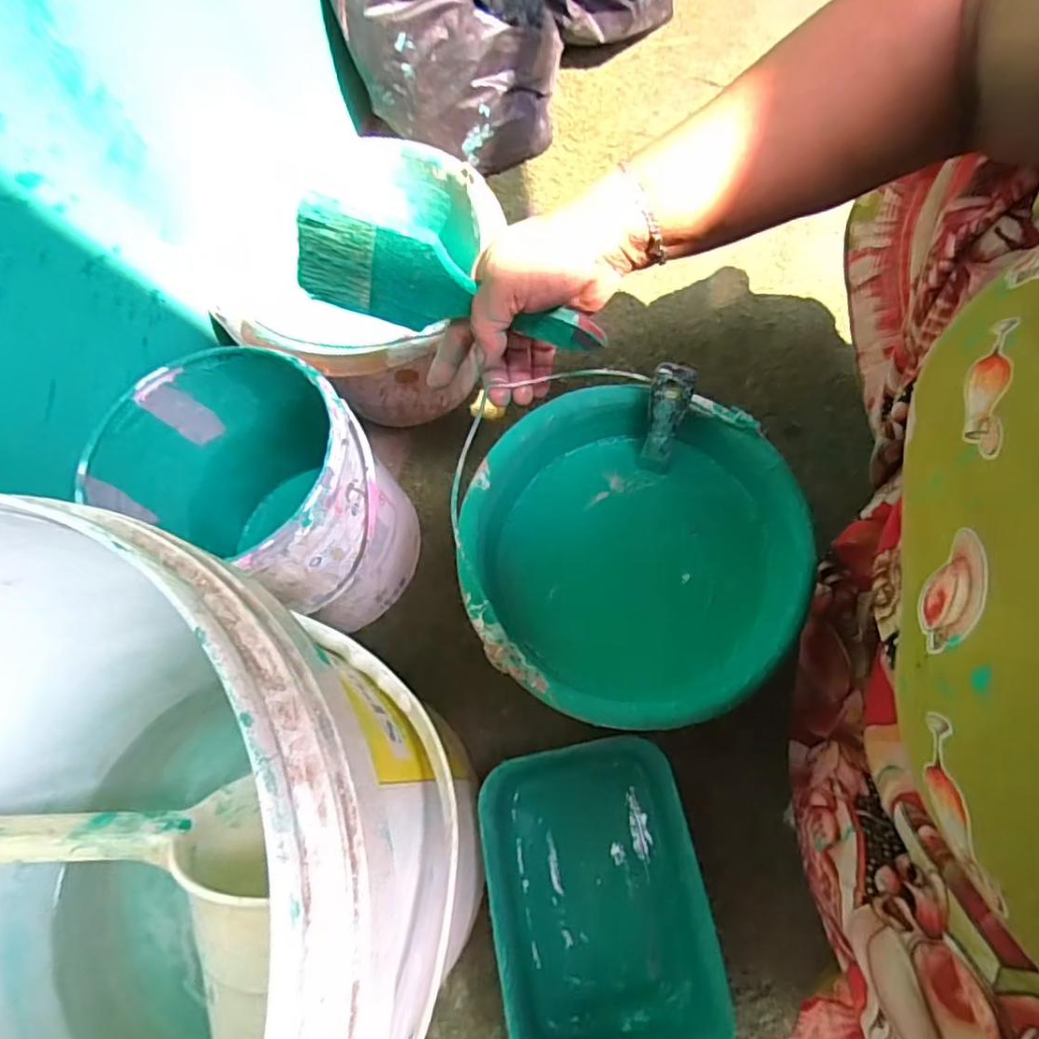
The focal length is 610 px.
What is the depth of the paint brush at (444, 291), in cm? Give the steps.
Edges: (296, 238), (605, 342)
Actual size across the view ≈ 20.1 cm
Size in the image = sqrt((605 - 296)^2 + (342 - 238)^2) = 326 px
Depth = focal length * actual size / size in the image = 610 * 20.1 / 326 = 37.6 cm
